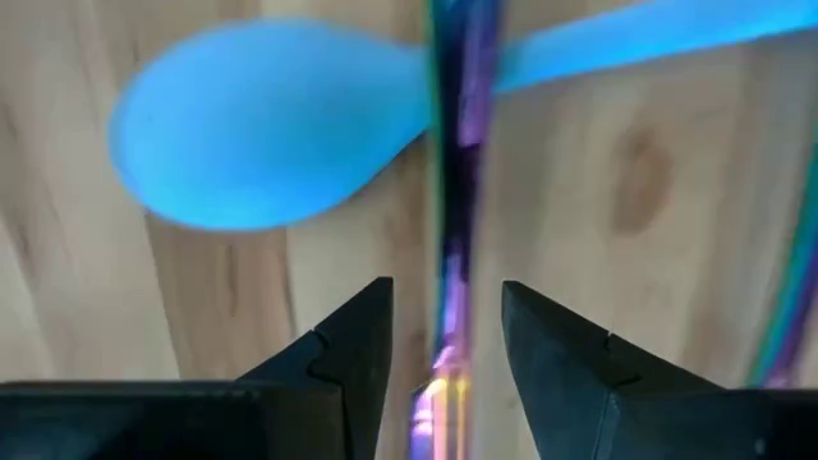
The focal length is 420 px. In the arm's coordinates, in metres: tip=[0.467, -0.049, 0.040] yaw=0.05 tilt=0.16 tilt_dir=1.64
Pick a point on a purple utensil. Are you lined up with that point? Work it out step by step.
Purple utensil: at (456, 217)
Spot straight below the gripper: (444, 281)
Offset right in the picture ≈ 0.003 m
Offset up in the picture ≈ 0.021 m
Picture right, in the arm's axes = (cos(yaw), sin(yaw)) = (cos(0.05), sin(0.05)) = (0.999, 0.050)
Picture up, in the arm's axes = (-sin(yaw), cos(yaw)) = (-0.050, 0.999)
Move = offset right × picture right + offset up × picture up = 0.003 × (0.999, 0.050) + 0.021 × (-0.050, 0.999) = (0.002, 0.021) m
Goal = tip + move = (0.467, -0.049) + (0.002, 0.021) = (0.469, -0.028) m
Distance to move = √(0.002² + 0.021²) = 0.021 m
Lined up (within 0.02 m)? 0.021 ≥ 0.02, so no
